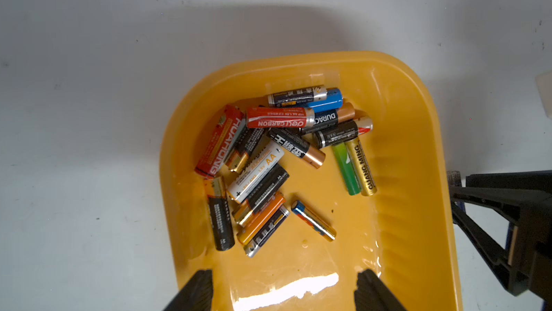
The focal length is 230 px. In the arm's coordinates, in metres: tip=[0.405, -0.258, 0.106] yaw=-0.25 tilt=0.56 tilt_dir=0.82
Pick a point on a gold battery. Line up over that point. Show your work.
Gold battery: at (363, 166)
Going straight down, the gripper lands at: (256, 223)
Gap right in the picture ≈ 0.086 m
Gap up in the picture ≈ 0.038 m
Picture right, in the arm's axes = (cos(yaw), sin(yaw)) = (cos(-0.25), sin(-0.25)) = (0.969, -0.247)
Picture up, in the arm's axes = (-sin(yaw), cos(yaw)) = (0.247, 0.969)
Move = gap right · picture right + gap up · picture up = 0.086 · (0.969, -0.247) + 0.038 · (0.247, 0.969) = (0.093, 0.016) m
New position = tip + move = (0.405, -0.258) + (0.093, 0.016) = (0.498, -0.242) m
Distance to move = √(0.093² + 0.016²) = 0.094 m
Lined up before moving (within 0.02 m)? 0.094 ≥ 0.02, so no
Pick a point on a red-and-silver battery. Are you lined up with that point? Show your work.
Red-and-silver battery: at (279, 117)
Going straight down, the gripper lands at: (256, 223)
Gap right in the picture ≈ 0.013 m
Gap up in the picture ≈ 0.070 m
Picture right, in the arm's axes = (cos(yaw), sin(yaw)) = (cos(-0.25), sin(-0.25)) = (0.969, -0.247)
Picture up, in the arm's axes = (-sin(yaw), cos(yaw)) = (0.247, 0.969)
Move = gap right · picture right + gap up · picture up = 0.013 · (0.969, -0.247) + 0.070 · (0.247, 0.969) = (0.030, 0.065) m
New position = tip + move = (0.405, -0.258) + (0.030, 0.065) = (0.435, -0.193) m
Distance to move = √(0.030² + 0.065²) = 0.072 m
Lined up (within 0.02 m)? 0.072 ≥ 0.02, so no
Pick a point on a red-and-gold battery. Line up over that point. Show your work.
Red-and-gold battery: at (220, 139)
Going straight down, the gripper lands at: (256, 223)
Gap right in the picture ≈ -0.025 m
Gap up in the picture ≈ 0.057 m
Picture right, in the arm's axes = (cos(yaw), sin(yaw)) = (cos(-0.25), sin(-0.25)) = (0.969, -0.247)
Picture up, in the arm's axes = (-sin(yaw), cos(yaw)) = (0.247, 0.969)
Move = gap right · picture right + gap up · picture up = -0.025 · (0.969, -0.247) + 0.057 · (0.247, 0.969) = (-0.010, 0.061) m
New position = tip + move = (0.405, -0.258) + (-0.010, 0.061) = (0.395, -0.197) m
Distance to move = √((-0.010)² + 0.061²) = 0.062 m
Lined up before moving (within 0.02 m)? 0.062 ≥ 0.02, so no
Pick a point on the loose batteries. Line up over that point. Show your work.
Loose batteries: at (265, 159)
Going straight down, the gripper lands at: (256, 223)
Gap right in the picture ≈ 0.005 m
Gap up in the picture ≈ 0.044 m
Picture right, in the arm's axes = (cos(yaw), sin(yaw)) = (cos(-0.25), sin(-0.25)) = (0.969, -0.247)
Picture up, in the arm's axes = (-sin(yaw), cos(yaw)) = (0.247, 0.969)
Move = gap right · picture right + gap up · picture up = 0.005 · (0.969, -0.247) + 0.044 · (0.247, 0.969) = (0.016, 0.041) m
New position = tip + move = (0.405, -0.258) + (0.016, 0.041) = (0.421, -0.217) m
Distance to move = √(0.016² + 0.041²) = 0.044 m
Lined up before moving (within 0.02 m)? 0.044 ≥ 0.02, so no
